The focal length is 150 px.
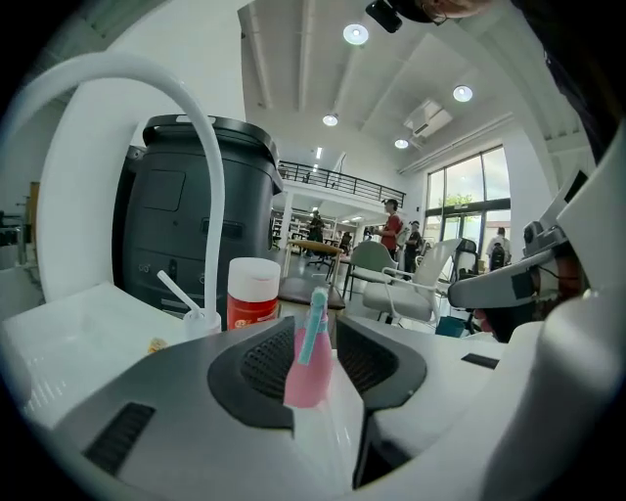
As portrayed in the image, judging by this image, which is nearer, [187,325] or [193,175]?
[187,325]

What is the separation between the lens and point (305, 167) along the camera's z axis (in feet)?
17.91

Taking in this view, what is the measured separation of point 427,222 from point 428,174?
2.08 m

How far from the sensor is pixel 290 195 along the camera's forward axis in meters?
5.43

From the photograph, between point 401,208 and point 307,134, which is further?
point 401,208

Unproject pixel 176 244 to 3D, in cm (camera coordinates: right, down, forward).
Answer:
(-40.7, -1.4, 34.7)

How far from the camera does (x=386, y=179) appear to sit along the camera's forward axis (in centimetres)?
581.0

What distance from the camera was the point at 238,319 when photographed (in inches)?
5.53

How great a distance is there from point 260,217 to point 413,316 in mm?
977

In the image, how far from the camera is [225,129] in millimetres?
310

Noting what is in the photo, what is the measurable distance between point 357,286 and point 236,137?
7.821 ft

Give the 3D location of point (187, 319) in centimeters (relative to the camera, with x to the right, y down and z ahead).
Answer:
(-18.0, 10.1, 16.1)

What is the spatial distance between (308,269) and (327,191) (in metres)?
3.65

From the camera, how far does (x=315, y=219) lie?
3843 millimetres

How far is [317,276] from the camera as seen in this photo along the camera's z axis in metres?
2.90

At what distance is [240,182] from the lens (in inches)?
15.94

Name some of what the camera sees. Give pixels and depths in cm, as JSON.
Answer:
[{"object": "spray bottle", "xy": [305, 378], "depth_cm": 16.5}]

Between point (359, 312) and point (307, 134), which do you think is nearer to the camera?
point (359, 312)
